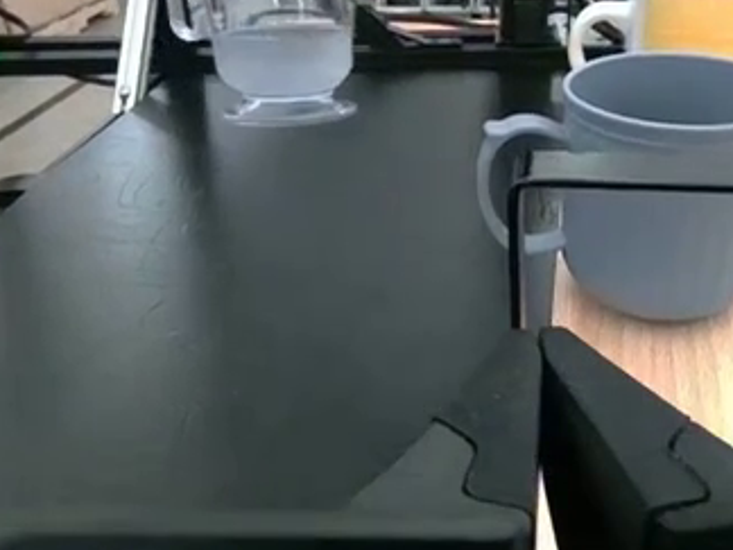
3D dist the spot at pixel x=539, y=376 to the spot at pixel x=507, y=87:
623 millimetres
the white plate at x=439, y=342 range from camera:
white plate not visible
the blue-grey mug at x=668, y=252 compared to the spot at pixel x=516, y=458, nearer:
the spot at pixel x=516, y=458
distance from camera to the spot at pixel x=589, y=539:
74 millimetres
